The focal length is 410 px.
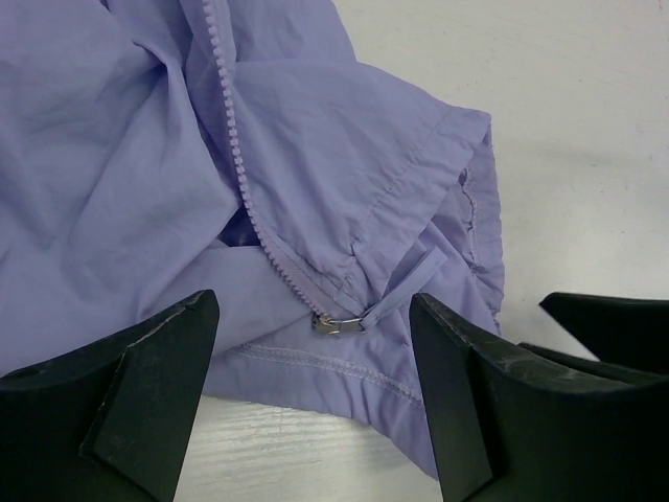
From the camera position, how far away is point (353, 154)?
0.617ft

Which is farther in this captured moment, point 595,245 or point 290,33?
point 595,245

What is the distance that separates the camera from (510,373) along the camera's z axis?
2.91 inches

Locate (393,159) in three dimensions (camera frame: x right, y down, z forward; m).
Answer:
(0.032, -0.045, 0.195)

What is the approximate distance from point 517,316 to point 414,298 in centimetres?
15.8

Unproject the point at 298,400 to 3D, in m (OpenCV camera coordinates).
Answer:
(-0.014, 0.071, 0.201)

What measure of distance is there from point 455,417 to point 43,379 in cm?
8.7

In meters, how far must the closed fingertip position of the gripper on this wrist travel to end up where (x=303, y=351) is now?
0.06

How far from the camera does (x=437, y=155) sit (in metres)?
0.20

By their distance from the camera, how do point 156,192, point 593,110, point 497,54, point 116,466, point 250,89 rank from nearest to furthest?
point 116,466, point 156,192, point 250,89, point 497,54, point 593,110

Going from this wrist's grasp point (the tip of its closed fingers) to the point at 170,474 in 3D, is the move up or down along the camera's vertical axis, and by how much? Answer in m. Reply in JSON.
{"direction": "down", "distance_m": 0.042}

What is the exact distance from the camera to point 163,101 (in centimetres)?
16.0

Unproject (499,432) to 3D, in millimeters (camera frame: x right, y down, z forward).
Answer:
(31, 32, 73)

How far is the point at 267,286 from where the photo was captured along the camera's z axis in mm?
177

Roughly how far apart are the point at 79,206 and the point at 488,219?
0.727 ft

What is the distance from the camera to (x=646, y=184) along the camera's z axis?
0.34 meters

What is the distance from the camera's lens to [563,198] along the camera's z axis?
0.30 metres

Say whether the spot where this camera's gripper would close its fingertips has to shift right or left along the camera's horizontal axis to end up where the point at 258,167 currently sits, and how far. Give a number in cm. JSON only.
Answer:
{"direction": "left", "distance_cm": 2.3}

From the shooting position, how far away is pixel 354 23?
9.52 inches

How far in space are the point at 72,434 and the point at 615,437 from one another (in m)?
0.08

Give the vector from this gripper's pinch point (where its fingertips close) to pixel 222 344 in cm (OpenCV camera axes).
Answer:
(-3.8, 2.0, 2.0)

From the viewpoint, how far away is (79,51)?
148 millimetres

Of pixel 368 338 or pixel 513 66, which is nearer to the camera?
pixel 368 338

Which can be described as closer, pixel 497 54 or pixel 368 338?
pixel 368 338

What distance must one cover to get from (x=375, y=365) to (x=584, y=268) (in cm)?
19.3

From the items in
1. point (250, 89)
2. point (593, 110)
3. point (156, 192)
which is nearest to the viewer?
point (156, 192)
